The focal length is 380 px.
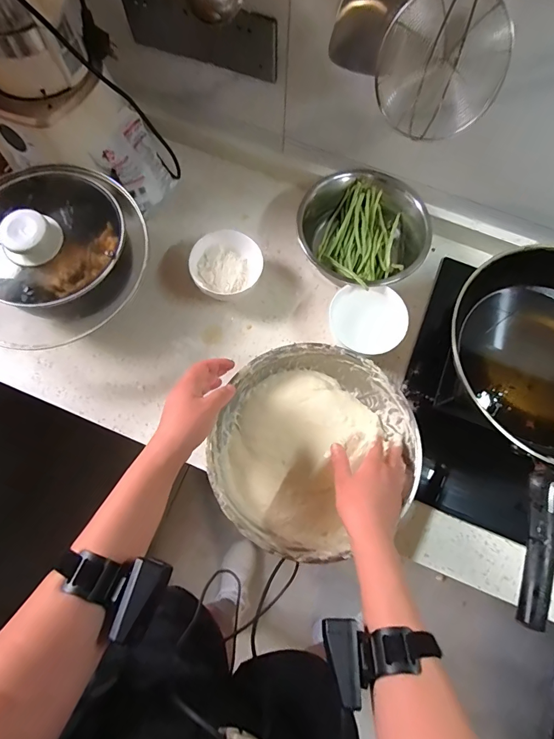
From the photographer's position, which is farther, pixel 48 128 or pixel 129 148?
pixel 129 148

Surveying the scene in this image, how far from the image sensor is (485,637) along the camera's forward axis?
1.164 m

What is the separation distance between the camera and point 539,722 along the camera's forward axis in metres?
1.117

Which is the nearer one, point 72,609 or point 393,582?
point 72,609

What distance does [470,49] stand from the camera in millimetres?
478

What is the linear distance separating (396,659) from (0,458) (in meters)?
1.086

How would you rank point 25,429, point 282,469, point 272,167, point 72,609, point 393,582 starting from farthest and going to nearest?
point 25,429 → point 272,167 → point 282,469 → point 393,582 → point 72,609

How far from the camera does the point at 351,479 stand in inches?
19.26

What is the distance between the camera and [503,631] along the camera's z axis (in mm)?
1161

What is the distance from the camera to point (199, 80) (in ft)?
2.171

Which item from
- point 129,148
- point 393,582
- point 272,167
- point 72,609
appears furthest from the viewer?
point 272,167

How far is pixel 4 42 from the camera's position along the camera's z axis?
527mm

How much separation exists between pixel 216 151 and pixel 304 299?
1.120 feet

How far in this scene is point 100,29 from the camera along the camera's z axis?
23.08 inches

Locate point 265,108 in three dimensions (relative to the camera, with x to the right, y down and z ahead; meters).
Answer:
(-0.021, -0.464, 0.680)

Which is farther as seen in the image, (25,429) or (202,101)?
(25,429)

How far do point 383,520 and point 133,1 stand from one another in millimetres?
818

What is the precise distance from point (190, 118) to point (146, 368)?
46.7 centimetres

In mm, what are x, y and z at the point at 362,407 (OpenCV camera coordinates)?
(142, 63, 636)

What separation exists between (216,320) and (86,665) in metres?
0.505

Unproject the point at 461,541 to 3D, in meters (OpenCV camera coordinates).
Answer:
(0.288, 0.267, 0.596)

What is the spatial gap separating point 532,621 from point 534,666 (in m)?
1.116

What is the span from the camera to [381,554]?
0.418m
